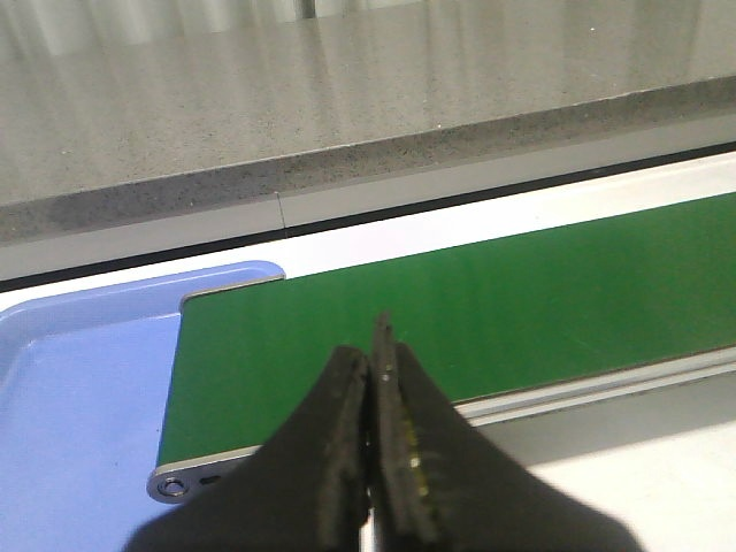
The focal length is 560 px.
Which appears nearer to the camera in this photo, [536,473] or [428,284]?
[536,473]

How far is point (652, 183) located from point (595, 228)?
0.23 meters

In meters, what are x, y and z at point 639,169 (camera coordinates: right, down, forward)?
(0.312, -0.093, 0.654)

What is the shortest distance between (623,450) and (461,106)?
39.9cm

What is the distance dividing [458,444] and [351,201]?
0.55m

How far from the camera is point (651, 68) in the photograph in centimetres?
65.6

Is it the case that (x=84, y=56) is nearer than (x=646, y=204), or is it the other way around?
(x=646, y=204)

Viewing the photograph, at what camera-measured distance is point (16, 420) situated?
16.92 inches

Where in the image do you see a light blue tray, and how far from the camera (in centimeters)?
(81, 381), 45.9 centimeters

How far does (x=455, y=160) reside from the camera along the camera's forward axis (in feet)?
1.98

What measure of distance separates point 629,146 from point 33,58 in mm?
1056

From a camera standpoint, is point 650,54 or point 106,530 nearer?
point 106,530

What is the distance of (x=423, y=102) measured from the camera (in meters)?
0.65

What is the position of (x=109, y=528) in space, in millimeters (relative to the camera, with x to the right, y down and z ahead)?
(-159, 170, 348)

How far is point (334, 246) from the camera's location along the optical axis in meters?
0.59

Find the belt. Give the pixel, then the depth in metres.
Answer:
(460, 312), 0.379 metres

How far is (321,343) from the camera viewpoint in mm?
372

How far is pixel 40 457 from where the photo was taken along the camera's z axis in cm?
39.8

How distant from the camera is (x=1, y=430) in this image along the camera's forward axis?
422 millimetres
